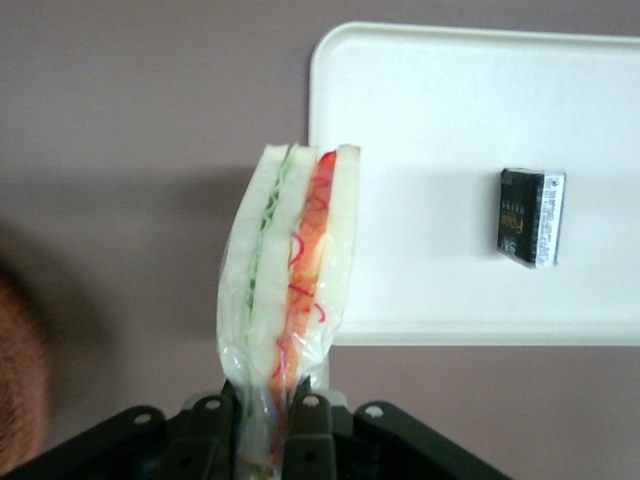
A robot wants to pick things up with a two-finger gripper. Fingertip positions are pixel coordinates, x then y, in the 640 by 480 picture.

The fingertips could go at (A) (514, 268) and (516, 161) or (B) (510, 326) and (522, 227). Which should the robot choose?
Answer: A

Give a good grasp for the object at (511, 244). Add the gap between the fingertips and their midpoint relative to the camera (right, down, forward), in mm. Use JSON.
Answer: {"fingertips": [[485, 226], [565, 215]], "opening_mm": 70, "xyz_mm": [170, -20, 323]}

